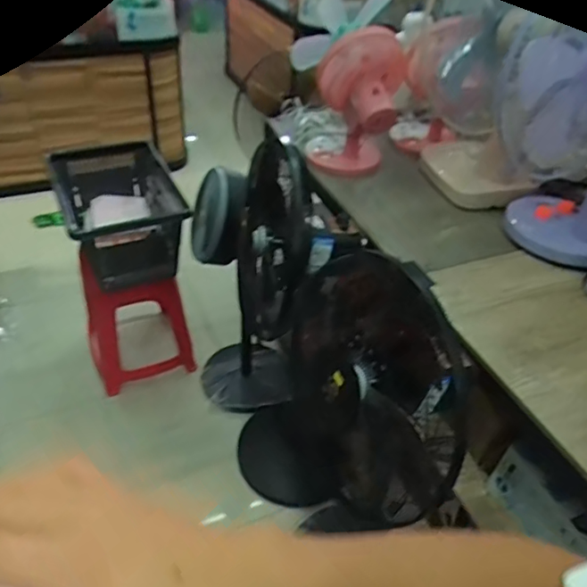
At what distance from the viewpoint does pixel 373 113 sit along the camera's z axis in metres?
1.180

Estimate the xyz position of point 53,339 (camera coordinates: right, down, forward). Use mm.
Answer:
(-905, 173, 2013)

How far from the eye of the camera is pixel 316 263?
1165mm

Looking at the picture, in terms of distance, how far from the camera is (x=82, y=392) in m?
1.973

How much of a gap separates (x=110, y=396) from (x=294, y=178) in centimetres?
134.6

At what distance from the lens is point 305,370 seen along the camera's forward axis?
0.907 meters

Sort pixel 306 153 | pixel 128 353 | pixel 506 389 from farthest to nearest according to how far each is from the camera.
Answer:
1. pixel 128 353
2. pixel 306 153
3. pixel 506 389

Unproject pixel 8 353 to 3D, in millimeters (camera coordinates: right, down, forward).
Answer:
(-1073, 227, 2013)

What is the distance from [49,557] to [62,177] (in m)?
1.682

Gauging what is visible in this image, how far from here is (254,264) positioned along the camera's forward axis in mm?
1202

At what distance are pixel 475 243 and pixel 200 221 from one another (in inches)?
28.58

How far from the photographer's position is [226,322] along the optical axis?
224.7cm

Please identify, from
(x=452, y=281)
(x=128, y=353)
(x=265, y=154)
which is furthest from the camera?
(x=128, y=353)

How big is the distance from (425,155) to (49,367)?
4.965 feet

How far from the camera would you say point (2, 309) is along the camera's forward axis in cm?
221.5

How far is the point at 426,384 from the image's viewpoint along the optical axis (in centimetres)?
78.9

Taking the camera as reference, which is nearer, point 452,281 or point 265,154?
point 452,281

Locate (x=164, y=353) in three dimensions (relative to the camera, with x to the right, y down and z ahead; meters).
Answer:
(-0.542, 0.253, 2.249)

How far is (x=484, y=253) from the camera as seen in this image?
1189mm

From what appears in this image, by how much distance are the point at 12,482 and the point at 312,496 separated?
5.149ft

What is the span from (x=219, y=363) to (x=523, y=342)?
1.301 meters

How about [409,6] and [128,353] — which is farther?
[128,353]

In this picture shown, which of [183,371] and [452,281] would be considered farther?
[183,371]
